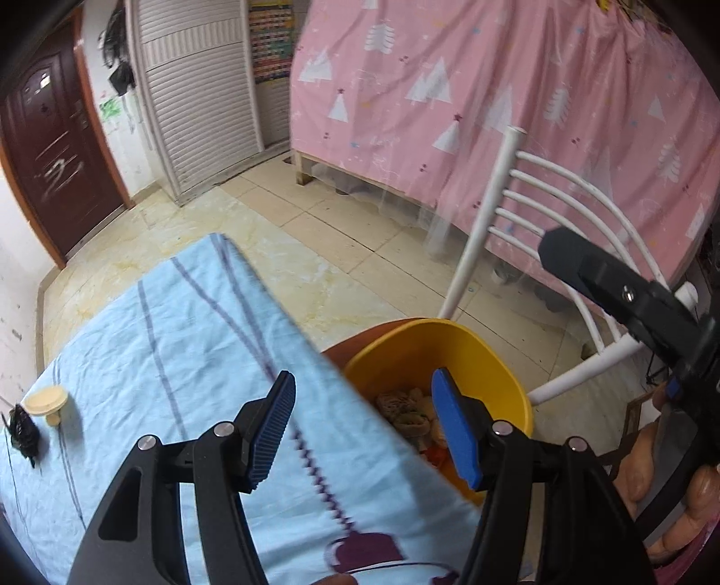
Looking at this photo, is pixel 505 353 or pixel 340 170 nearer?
pixel 505 353

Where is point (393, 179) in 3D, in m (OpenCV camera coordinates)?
(0.147, -0.587, 1.172)

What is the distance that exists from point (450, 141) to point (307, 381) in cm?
107.3

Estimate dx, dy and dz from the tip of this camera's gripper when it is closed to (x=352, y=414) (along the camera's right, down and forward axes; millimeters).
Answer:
(-6, 37, 43)

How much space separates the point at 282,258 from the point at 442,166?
83.5cm

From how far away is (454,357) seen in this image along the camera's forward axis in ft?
1.231

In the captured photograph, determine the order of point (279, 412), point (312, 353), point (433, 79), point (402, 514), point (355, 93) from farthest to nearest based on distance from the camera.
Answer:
1. point (355, 93)
2. point (433, 79)
3. point (312, 353)
4. point (402, 514)
5. point (279, 412)

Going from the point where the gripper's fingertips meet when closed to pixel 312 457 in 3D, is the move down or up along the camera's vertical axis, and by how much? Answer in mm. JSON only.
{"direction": "down", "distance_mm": 61}

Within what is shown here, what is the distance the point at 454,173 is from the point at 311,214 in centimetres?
82.0

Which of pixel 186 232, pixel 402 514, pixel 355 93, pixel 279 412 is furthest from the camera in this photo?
pixel 186 232

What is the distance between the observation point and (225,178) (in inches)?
66.65

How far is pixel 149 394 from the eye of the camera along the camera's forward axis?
165 mm

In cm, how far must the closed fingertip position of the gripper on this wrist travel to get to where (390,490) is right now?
8.2

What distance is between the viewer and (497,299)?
3.929ft

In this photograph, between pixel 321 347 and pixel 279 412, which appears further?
pixel 321 347

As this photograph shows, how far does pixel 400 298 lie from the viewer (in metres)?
1.167

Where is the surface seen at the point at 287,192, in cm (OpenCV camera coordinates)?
(-46.9, -72.4, 160.0)

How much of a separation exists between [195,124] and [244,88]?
1.373 ft

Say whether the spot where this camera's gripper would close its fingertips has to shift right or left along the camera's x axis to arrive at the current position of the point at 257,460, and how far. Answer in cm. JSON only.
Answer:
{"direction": "left", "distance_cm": 3.1}

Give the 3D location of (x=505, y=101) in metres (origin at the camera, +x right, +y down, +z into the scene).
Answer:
(0.523, -0.744, 0.694)

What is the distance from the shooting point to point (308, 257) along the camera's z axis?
4.212 feet

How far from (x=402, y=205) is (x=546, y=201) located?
2.206ft

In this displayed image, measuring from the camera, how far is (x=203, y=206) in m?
1.536

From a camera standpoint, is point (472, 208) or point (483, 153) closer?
point (483, 153)

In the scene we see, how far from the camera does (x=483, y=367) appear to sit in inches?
13.32

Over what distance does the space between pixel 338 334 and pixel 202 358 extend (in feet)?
2.875

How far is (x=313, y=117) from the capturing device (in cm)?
118.7
